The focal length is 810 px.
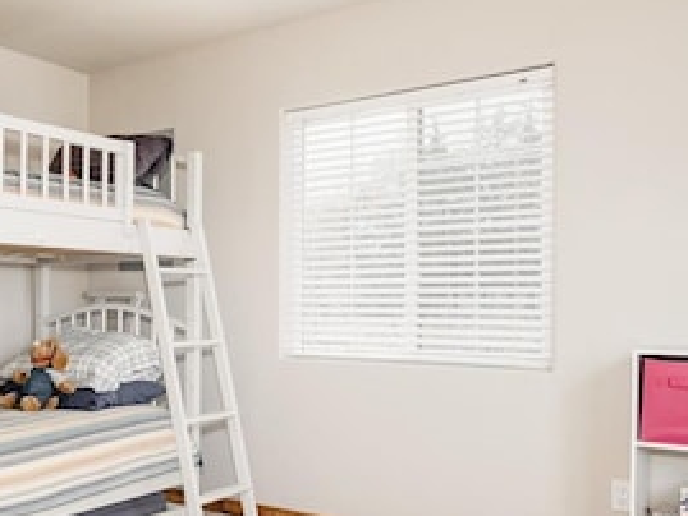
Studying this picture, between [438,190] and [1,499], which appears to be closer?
[1,499]

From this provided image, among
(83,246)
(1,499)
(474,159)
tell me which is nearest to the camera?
(1,499)

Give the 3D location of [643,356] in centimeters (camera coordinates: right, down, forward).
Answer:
(94, 33, 286)

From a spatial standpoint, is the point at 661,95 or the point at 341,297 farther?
the point at 341,297

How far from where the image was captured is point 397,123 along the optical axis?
367 centimetres

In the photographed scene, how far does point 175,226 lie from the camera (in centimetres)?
348

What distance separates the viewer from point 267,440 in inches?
151

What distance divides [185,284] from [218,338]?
65 centimetres

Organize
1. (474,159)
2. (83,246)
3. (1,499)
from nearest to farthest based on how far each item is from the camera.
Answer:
(1,499)
(83,246)
(474,159)

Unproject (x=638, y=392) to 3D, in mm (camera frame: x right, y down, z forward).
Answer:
(931, 449, 2869)

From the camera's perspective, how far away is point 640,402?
2866 millimetres

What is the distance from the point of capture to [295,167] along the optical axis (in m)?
3.89

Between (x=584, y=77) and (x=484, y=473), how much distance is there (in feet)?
5.09

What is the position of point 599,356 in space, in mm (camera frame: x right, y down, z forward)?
(900, 369, 3178)

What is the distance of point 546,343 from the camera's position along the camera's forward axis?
3310mm

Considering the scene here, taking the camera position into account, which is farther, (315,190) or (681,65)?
(315,190)

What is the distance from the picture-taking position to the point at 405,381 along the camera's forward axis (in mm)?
3519

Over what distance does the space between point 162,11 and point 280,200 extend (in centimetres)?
101

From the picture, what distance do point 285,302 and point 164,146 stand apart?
0.92m

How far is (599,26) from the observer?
325cm

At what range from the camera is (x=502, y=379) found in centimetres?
333

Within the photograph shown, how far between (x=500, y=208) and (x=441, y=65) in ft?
2.10

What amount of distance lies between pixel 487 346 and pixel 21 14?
2.47 m
